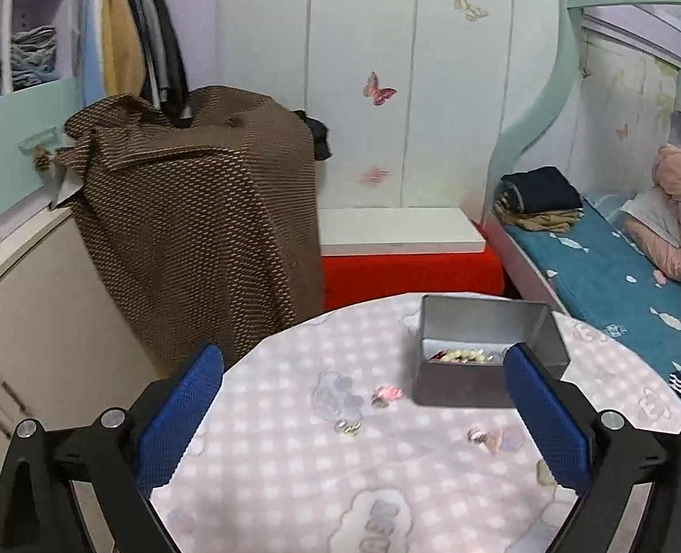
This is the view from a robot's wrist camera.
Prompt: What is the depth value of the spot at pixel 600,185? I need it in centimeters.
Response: 134.6 centimeters

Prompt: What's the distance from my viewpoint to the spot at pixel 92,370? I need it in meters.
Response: 0.681 meters

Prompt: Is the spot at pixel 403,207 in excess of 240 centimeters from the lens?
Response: no

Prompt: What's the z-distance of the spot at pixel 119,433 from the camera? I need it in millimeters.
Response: 64 millimeters

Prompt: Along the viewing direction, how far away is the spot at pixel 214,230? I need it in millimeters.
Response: 657 millimeters

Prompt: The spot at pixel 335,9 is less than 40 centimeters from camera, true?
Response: no

